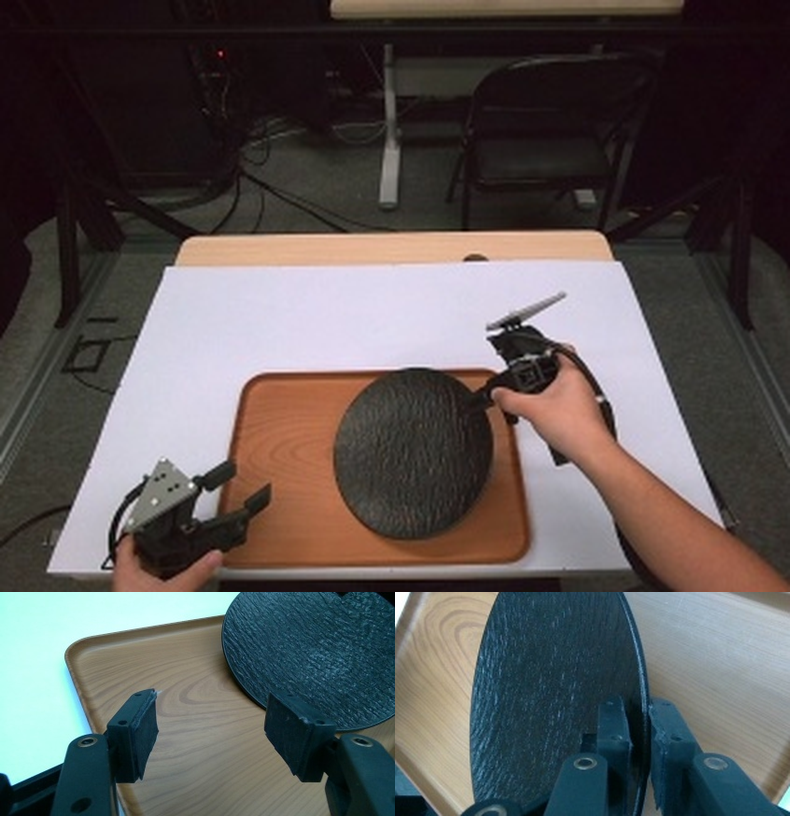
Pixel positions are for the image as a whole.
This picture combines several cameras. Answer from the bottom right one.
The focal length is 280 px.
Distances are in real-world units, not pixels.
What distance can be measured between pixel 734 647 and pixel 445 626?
0.897 feet

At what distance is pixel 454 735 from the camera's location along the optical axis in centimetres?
27.3

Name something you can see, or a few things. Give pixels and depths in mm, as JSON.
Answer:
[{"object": "tray", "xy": [739, 656], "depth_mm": 161}, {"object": "plate", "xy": [551, 671], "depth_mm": 159}]

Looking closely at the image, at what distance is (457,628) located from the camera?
0.936ft

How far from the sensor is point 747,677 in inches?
6.19

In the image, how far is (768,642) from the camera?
15.4cm

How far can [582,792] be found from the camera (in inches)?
2.39

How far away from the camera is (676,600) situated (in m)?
0.18

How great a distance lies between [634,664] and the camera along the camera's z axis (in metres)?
0.10

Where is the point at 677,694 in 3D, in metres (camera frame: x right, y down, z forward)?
(0.054, -0.006, 0.175)

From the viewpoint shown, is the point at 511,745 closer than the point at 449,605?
Yes

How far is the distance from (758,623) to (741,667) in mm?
27

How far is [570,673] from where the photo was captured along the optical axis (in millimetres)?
143

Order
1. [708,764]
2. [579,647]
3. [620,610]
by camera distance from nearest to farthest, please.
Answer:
[708,764] < [620,610] < [579,647]

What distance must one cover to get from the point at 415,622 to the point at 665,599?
0.28 meters

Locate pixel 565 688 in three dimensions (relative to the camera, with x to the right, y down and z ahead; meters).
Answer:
(-0.014, -0.008, 0.146)

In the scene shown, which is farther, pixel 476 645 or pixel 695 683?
pixel 476 645

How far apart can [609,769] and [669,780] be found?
0.055ft
